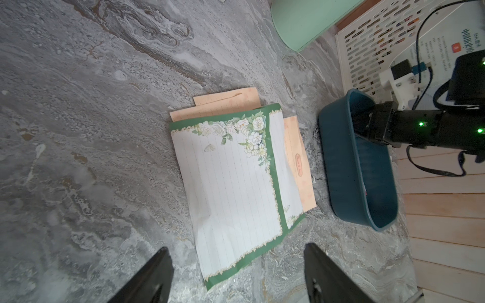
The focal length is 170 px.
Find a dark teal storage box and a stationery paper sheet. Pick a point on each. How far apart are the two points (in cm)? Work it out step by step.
Dark teal storage box: pixel (357, 161), depth ≈ 28.1 cm
Stationery paper sheet: pixel (229, 148), depth ≈ 20.1 cm
Gap in the image plane ≈ 20.8 cm
Depth gap = 28.1 − 20.1 = 8.0 cm
Distance = √(gap in the image plane² + depth gap²) = √(20.8² + 8.0²) = 22.3 cm
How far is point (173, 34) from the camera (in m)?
0.206
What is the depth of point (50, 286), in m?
0.122
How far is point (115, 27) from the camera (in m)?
0.172
